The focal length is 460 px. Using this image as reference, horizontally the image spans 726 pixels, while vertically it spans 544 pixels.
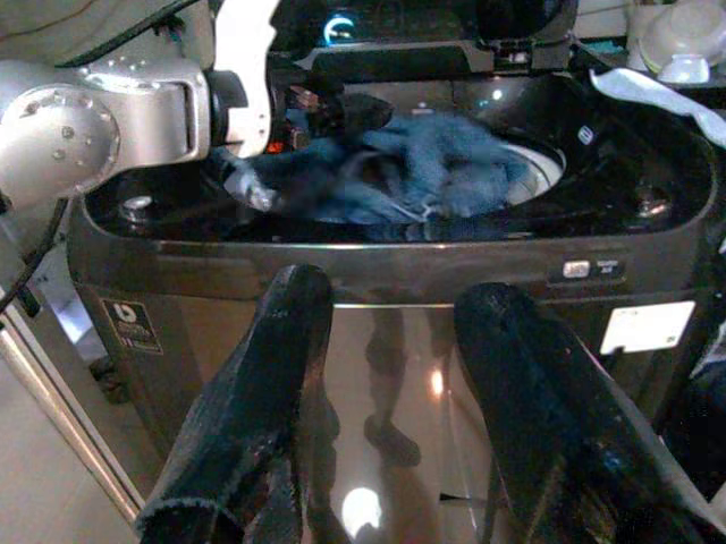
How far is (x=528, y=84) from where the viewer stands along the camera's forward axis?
0.578 metres

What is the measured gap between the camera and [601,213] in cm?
33.8

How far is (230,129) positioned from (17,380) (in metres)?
0.333

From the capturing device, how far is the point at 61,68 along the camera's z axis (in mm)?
229

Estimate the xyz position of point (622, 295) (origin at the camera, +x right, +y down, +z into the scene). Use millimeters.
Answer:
(186, 21, 320)

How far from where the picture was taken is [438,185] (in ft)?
1.474

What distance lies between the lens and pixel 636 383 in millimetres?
366

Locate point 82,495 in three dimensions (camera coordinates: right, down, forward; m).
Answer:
(-0.304, 0.253, 0.497)

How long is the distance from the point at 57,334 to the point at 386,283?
1.102 feet

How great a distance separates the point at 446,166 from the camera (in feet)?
1.524

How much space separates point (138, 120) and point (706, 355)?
1.425ft

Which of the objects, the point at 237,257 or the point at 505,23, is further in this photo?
the point at 505,23

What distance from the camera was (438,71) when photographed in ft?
1.977

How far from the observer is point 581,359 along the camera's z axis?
6.8 cm

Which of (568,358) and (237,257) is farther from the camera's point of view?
(237,257)

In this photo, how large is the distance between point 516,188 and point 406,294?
0.213 m

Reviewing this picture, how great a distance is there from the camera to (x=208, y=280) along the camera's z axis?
0.362m

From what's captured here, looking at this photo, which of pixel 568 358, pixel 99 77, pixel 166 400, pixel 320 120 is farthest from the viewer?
pixel 166 400

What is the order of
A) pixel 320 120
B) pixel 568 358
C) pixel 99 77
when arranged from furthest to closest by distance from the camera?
1. pixel 320 120
2. pixel 99 77
3. pixel 568 358

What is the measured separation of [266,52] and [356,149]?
22.6 centimetres

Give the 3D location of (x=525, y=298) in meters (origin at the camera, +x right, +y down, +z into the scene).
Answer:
(0.032, 0.006, 0.087)

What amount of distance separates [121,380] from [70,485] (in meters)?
0.133

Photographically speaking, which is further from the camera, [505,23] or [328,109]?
[505,23]
